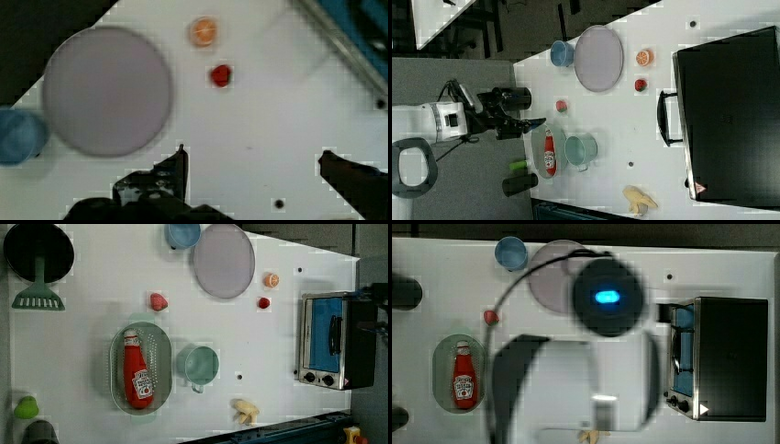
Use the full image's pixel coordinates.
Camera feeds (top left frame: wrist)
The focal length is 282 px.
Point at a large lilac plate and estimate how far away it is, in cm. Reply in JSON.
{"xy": [108, 91], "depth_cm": 54.5}
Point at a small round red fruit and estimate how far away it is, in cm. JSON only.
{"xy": [221, 76], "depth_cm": 54.3}
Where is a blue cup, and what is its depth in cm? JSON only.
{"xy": [18, 136], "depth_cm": 52.1}
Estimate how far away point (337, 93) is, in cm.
54.0
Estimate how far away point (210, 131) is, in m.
0.549
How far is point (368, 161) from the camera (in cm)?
54.1
